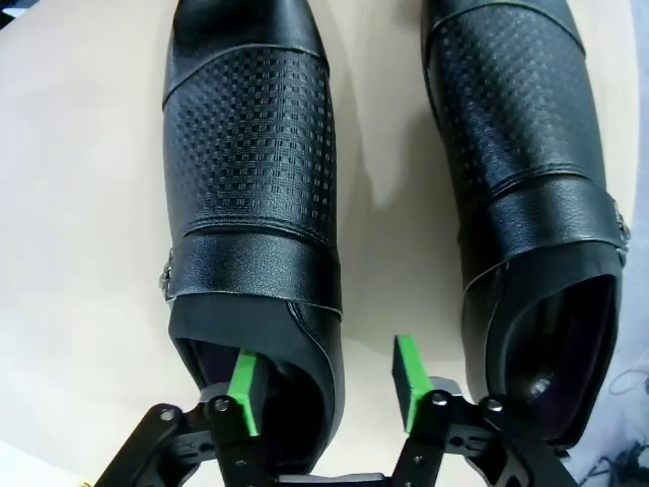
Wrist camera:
I want to know how far pixel column 238, row 268 is from the camera.
12.6 centimeters from the camera.
What is the true 3D distance from pixel column 570, row 43 to pixel column 523, row 179?
Around 8.0 centimeters, point to point.
How far away from the viewer does pixel column 523, row 179 sit?
It's about 11.1 centimeters away.
Please give distance of pixel column 595, row 196 from pixel column 297, row 217.
It's about 10.8 centimeters.
Distance of pixel column 570, row 43 from the lens?
Approximately 11.7 centimeters.
Relative to the camera, is pixel column 181, row 436 nearer than pixel column 183, row 315? (yes/no)
yes
What distance is pixel column 595, row 196 from the camera at?
Depth: 10.1 centimeters.
I want to know how far pixel column 297, row 217 is from the camera.
Somewhere near 13.4 centimeters.
